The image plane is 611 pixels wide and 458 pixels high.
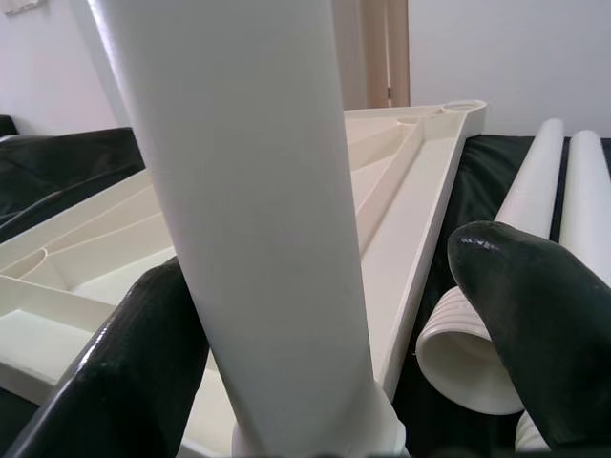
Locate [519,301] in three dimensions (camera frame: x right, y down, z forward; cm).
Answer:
(4.0, 1.4, 7.1)

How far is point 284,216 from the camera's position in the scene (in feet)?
0.202

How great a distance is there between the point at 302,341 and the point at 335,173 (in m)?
0.030

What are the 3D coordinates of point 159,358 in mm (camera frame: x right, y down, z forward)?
(-25, 23, 65)

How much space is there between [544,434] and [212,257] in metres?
0.067

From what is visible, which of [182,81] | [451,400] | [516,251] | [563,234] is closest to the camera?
[182,81]

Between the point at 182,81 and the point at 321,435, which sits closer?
the point at 182,81

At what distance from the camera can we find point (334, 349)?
72 mm

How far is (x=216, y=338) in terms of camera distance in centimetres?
7.2

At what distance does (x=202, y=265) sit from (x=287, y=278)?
1.5cm

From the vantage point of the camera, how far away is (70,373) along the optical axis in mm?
58

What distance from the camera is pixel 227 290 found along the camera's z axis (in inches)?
2.57

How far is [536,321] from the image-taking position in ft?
0.221

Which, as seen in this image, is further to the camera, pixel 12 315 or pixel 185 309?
pixel 12 315

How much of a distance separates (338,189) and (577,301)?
0.138 ft

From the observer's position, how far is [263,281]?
64 mm

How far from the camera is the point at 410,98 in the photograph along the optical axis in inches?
23.57

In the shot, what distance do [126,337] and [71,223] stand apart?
14.56 inches

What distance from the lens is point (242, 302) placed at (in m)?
0.066

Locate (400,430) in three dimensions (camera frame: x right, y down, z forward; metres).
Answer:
(0.022, 0.050, 0.092)

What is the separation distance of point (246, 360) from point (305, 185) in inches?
1.36

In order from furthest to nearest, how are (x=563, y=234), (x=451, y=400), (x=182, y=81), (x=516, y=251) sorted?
(x=563, y=234), (x=451, y=400), (x=516, y=251), (x=182, y=81)

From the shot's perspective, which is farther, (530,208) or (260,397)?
(530,208)
